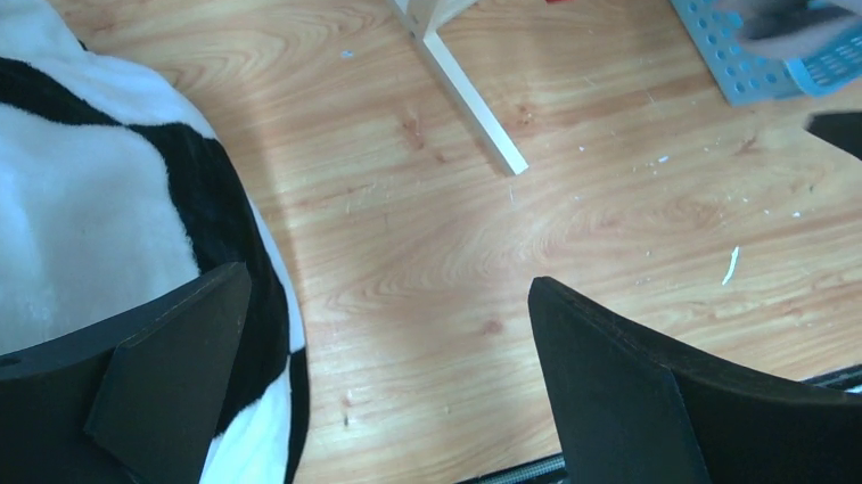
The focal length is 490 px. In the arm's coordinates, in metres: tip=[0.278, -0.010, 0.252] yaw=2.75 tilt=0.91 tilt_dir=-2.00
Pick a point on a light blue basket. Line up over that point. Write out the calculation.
Light blue basket: at (753, 79)
Spot straight below the gripper: (374, 251)
Offset right in the image ≈ 0.287 m
Offset up in the image ≈ 0.138 m
Image right, in the arm's axes = (cos(yaw), sin(yaw)) = (cos(2.75), sin(2.75)) = (-0.924, 0.382)
Image up, in the arm's axes = (-sin(yaw), cos(yaw)) = (-0.382, -0.924)
Move = offset right × image right + offset up × image up = 0.287 × (-0.924, 0.382) + 0.138 × (-0.382, -0.924) = (-0.318, -0.018) m
Target = tip + move = (0.278, -0.010) + (-0.318, -0.018) = (-0.040, -0.028) m
Length of the move = √((-0.318)² + (-0.018)²) = 0.319 m
Lined up before the move (within 0.02 m)? 0.319 ≥ 0.02, so no
